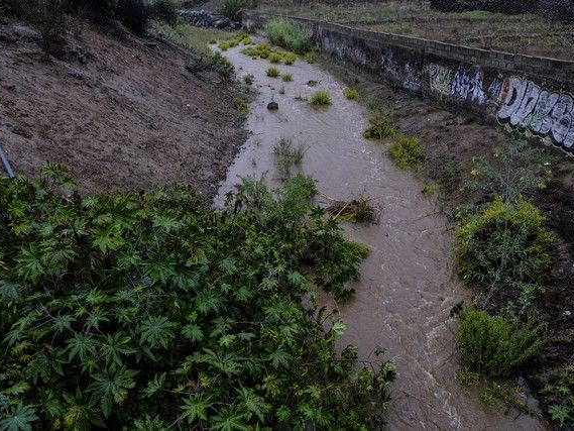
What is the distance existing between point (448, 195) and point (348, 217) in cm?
239

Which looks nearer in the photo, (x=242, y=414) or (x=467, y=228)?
(x=242, y=414)

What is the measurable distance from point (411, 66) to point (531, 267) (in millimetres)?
10018

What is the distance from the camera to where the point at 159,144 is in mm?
9026

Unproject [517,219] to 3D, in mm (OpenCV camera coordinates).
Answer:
(3515, 62, 6517)

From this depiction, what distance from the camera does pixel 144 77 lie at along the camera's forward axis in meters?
11.8

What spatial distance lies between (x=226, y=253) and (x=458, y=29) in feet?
66.0

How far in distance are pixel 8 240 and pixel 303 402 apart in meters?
2.55

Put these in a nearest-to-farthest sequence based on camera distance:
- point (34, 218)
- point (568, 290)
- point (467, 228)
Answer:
1. point (34, 218)
2. point (568, 290)
3. point (467, 228)

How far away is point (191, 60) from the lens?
16.3 meters

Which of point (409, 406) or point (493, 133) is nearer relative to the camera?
point (409, 406)

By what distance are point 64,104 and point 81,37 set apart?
13.4 feet

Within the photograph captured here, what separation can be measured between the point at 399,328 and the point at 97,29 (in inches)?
478

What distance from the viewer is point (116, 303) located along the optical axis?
10.0 feet

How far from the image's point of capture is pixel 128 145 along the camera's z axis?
832 centimetres

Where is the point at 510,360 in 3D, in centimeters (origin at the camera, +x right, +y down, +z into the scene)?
(246, 159, 468)

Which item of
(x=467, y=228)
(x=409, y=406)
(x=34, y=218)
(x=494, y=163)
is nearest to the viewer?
(x=34, y=218)

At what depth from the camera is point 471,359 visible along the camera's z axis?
4832 millimetres

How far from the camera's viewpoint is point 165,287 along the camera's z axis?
133 inches

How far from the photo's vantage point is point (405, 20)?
24586mm

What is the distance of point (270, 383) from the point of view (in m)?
3.24

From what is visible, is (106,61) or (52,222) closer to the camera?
(52,222)

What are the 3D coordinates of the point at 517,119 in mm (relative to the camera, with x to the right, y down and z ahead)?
(5203, -2167, 9648)
